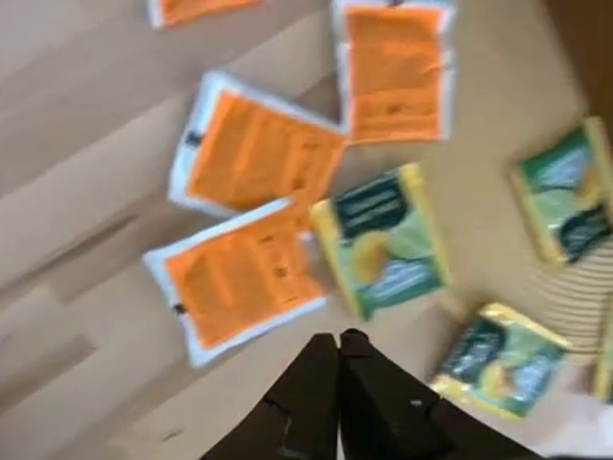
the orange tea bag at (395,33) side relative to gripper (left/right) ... right
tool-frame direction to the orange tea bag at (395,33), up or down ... up
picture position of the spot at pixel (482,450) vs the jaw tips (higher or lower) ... lower
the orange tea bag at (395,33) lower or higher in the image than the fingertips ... higher
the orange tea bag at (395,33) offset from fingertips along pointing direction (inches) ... 7.6
